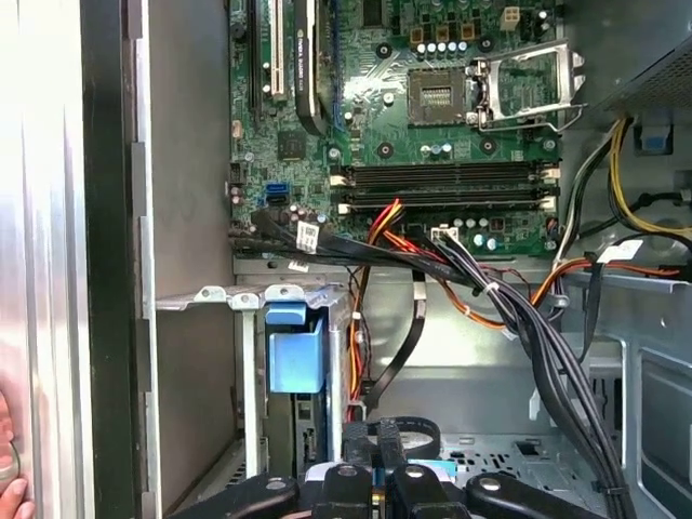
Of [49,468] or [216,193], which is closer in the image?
[216,193]

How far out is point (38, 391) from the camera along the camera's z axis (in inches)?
14.82

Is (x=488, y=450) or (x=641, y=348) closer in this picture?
(x=641, y=348)

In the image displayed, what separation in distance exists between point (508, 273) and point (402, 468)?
0.770ft

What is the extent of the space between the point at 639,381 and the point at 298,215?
233 millimetres

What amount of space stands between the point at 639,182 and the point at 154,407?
1.137ft

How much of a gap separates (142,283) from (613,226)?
0.315m

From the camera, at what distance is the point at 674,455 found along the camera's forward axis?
0.185m

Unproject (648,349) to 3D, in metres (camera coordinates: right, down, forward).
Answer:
(0.146, 0.041, 0.203)

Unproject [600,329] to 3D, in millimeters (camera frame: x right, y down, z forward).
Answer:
(150, 38, 248)

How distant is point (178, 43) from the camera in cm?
25.5

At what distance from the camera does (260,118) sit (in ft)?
1.080

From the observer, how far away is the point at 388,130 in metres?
0.320

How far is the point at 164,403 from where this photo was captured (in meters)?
0.232

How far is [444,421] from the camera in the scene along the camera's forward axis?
33.8 centimetres

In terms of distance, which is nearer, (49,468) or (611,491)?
(611,491)

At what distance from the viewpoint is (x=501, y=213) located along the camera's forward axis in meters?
0.312

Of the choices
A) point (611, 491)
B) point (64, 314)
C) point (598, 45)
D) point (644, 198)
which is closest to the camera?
point (611, 491)

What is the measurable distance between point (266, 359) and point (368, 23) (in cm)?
26.3

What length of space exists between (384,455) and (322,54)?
0.770ft

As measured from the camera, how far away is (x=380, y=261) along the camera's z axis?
0.258 m

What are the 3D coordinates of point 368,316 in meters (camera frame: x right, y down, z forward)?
(0.019, 0.041, 0.341)

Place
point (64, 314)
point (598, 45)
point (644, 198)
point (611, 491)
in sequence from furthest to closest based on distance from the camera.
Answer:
1. point (64, 314)
2. point (644, 198)
3. point (598, 45)
4. point (611, 491)
